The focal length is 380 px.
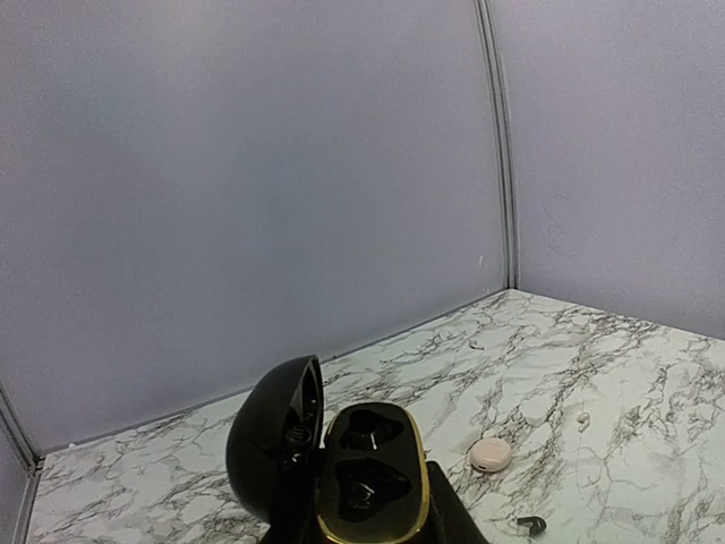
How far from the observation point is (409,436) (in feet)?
0.30

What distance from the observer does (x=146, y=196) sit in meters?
0.53

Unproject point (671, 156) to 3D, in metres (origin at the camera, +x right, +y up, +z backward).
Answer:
(0.602, 0.244, -0.570)

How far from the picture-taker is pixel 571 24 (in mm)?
652

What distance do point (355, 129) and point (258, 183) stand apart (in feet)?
0.72

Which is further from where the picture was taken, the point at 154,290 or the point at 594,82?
the point at 594,82

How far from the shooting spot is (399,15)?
706 mm

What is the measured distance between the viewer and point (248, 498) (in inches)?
2.55

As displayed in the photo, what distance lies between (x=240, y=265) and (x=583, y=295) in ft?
2.55

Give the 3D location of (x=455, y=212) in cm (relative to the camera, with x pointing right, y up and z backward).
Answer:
(20.4, 15.7, -87.4)

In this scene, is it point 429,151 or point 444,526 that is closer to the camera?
point 444,526

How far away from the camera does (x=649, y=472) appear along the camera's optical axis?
312mm

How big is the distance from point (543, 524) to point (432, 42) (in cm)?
91.5

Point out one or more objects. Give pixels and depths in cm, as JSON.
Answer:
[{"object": "black charging case", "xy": [368, 476], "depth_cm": 7.9}]

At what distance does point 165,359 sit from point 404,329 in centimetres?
50.7

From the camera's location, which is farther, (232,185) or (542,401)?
(232,185)

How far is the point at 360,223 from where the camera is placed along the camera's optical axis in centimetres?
74.3

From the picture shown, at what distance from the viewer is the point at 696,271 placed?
578mm
